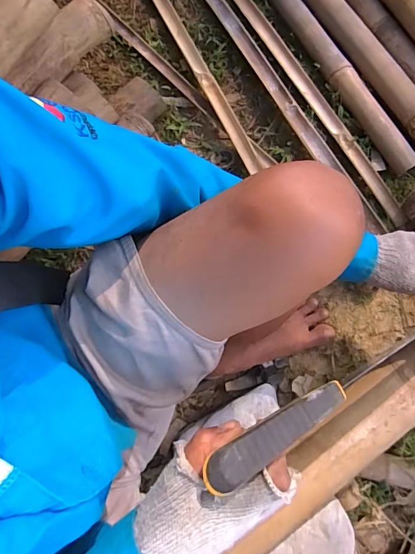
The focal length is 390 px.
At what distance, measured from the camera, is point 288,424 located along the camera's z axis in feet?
1.004

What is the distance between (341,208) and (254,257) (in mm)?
73

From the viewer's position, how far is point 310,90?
753mm

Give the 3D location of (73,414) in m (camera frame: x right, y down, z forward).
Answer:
(-0.106, 0.109, 0.370)

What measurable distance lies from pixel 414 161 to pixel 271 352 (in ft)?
1.479

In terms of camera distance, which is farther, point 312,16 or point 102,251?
point 312,16

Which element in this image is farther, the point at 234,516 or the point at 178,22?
the point at 178,22

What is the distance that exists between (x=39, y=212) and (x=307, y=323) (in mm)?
529

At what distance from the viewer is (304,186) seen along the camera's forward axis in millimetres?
260

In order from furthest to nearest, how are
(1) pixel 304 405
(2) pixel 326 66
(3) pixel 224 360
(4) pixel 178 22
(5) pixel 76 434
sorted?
(4) pixel 178 22 > (2) pixel 326 66 > (3) pixel 224 360 > (5) pixel 76 434 > (1) pixel 304 405

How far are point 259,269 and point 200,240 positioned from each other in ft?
0.174

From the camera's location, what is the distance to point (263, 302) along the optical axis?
1.030ft

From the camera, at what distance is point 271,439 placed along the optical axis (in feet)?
0.991

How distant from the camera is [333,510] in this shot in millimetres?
603

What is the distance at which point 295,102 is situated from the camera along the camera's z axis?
74.4 centimetres

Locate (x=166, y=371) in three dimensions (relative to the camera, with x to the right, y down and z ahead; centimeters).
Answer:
(-3.5, 8.8, 41.7)

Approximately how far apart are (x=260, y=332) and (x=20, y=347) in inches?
9.30

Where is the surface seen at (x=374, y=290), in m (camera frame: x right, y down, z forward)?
(0.306, 0.020, 0.673)

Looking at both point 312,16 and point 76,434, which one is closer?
point 76,434

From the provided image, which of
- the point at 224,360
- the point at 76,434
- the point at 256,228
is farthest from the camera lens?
the point at 224,360

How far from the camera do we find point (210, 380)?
69.6 centimetres

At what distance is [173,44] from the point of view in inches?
32.35

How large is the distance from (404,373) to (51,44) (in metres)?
0.707
